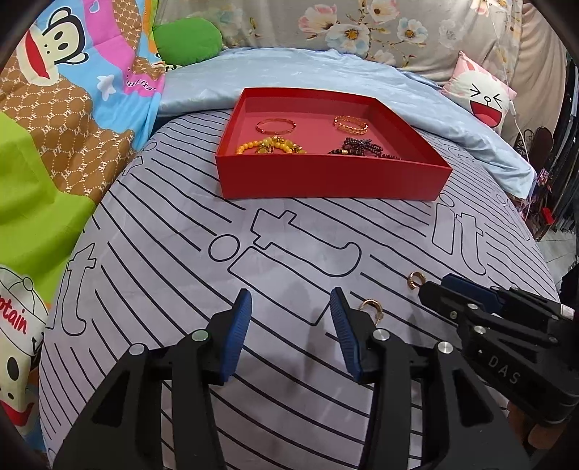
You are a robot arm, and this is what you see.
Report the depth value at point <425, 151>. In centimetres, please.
22.7 cm
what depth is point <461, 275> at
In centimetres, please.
16.5 cm
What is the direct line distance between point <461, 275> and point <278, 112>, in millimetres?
362 mm
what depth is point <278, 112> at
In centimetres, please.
34.7 cm
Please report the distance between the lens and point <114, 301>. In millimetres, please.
130 mm
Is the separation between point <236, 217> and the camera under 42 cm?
yes
